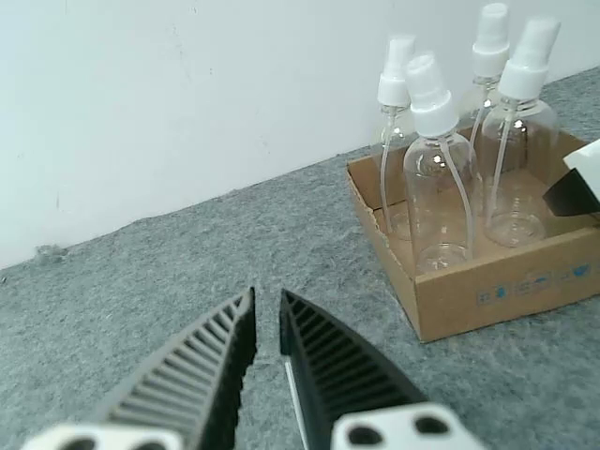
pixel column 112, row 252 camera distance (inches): 17.3
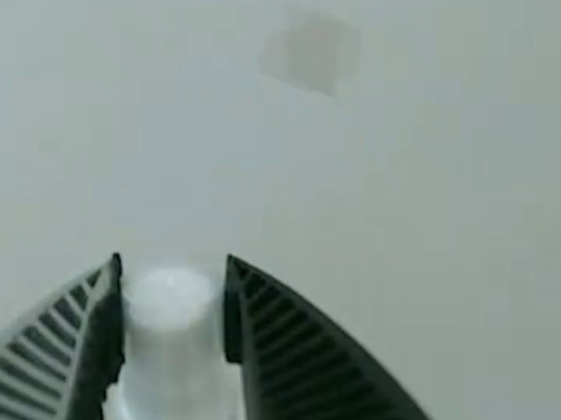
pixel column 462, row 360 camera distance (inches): 26.7
